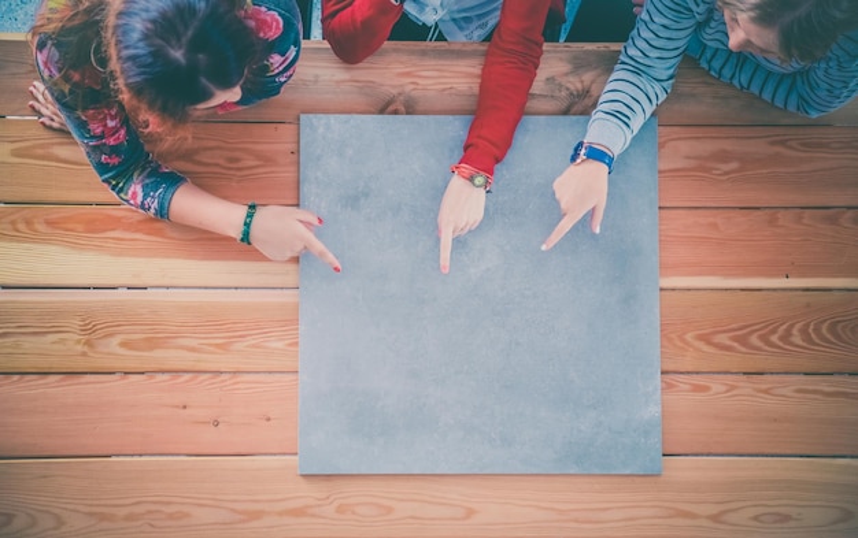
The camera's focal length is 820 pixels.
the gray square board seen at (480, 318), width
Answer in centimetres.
Roughly 67.7 cm.
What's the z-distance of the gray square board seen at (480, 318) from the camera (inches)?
54.0 in.
